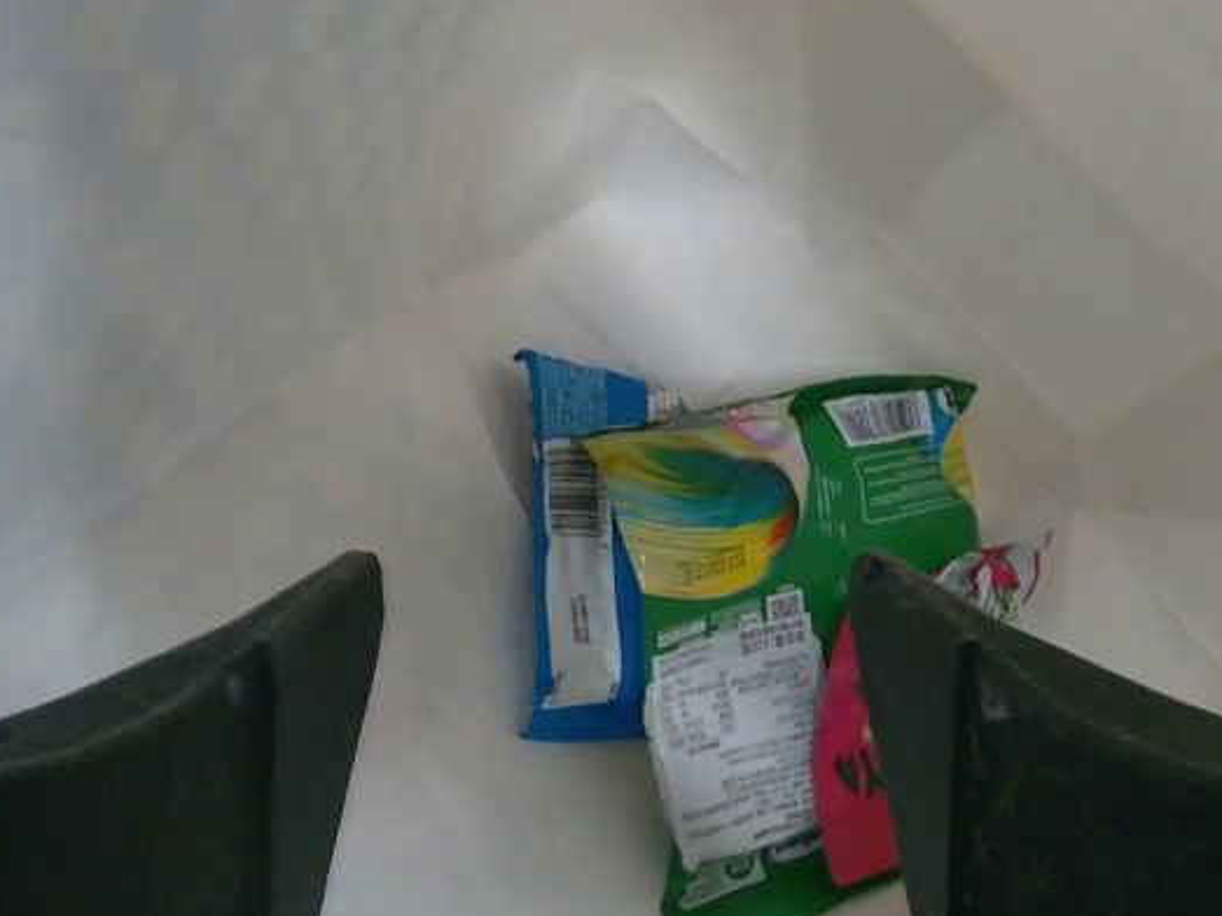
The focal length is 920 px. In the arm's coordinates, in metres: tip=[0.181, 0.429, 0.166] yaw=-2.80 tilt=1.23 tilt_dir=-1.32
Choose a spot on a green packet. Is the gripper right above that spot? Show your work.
Green packet: pixel (751, 503)
Where the gripper would land: (498, 675)
Gap right in the picture ≈ 0.069 m
Gap up in the picture ≈ 0.048 m
Picture right, in the arm's axes = (cos(yaw), sin(yaw)) = (cos(-2.80), sin(-2.80)) = (-0.942, -0.335)
Picture up, in the arm's axes = (-sin(yaw), cos(yaw)) = (0.335, -0.942)
Move = gap right * picture right + gap up * picture up = 0.069 * (-0.942, -0.335) + 0.048 * (0.335, -0.942) = (-0.049, -0.068) m
Target = tip + move = (0.181, 0.429) + (-0.049, -0.068) = (0.132, 0.361) m
Distance to move = sqrt((-0.049)^2 + (-0.068)^2) = 0.084 m
Lined up (within 0.02 m)? 0.084 >= 0.02, so no
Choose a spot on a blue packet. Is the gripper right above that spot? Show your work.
Blue packet: pixel (589, 604)
Where the gripper would land: (498, 675)
Gap right in the picture ≈ 0.023 m
Gap up in the picture ≈ 0.018 m
Picture right, in the arm's axes = (cos(yaw), sin(yaw)) = (cos(-2.80), sin(-2.80)) = (-0.942, -0.335)
Picture up, in the arm's axes = (-sin(yaw), cos(yaw)) = (0.335, -0.942)
Move = gap right * picture right + gap up * picture up = 0.023 * (-0.942, -0.335) + 0.018 * (0.335, -0.942) = (-0.016, -0.025) m
Target = tip + move = (0.181, 0.429) + (-0.016, -0.025) = (0.165, 0.404) m
Distance to move = sqrt((-0.016)^2 + (-0.025)^2) = 0.030 m
Lined up (within 0.02 m)? 0.030 >= 0.02, so no
